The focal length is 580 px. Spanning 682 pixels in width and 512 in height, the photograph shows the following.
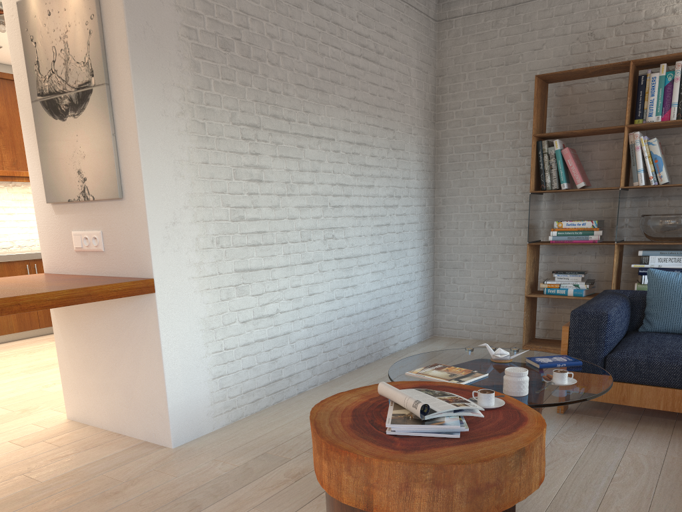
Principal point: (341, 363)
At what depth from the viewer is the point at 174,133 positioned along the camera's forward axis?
9.59 feet

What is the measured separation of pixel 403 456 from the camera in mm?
1846

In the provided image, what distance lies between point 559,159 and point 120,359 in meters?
3.55

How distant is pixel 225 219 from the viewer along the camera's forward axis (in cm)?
328

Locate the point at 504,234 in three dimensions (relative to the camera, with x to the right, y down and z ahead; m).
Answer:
(1.47, -1.17, 5.21)

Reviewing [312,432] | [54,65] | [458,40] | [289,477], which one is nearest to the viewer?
[312,432]

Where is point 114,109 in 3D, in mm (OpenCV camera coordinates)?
(-1092, -1229, 2804)

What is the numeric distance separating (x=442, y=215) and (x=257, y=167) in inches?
99.3

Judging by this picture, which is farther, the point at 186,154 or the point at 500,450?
the point at 186,154

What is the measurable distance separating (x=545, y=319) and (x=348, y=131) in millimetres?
2394

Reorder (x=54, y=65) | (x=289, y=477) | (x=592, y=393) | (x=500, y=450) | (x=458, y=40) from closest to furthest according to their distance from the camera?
(x=500, y=450), (x=592, y=393), (x=289, y=477), (x=54, y=65), (x=458, y=40)

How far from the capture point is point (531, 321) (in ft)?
16.5

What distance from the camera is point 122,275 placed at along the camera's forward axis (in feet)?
10.0

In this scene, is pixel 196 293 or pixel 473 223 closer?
pixel 196 293

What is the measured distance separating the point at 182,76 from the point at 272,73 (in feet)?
2.38

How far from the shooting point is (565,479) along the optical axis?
8.66 ft

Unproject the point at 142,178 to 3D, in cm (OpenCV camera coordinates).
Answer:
(-96, -90, 281)

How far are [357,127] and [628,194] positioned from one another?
7.26 ft

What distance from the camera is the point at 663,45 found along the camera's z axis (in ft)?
14.0

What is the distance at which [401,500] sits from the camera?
185cm

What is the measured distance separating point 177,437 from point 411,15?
3.89 meters

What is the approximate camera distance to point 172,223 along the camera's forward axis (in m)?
2.98

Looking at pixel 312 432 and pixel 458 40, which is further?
pixel 458 40
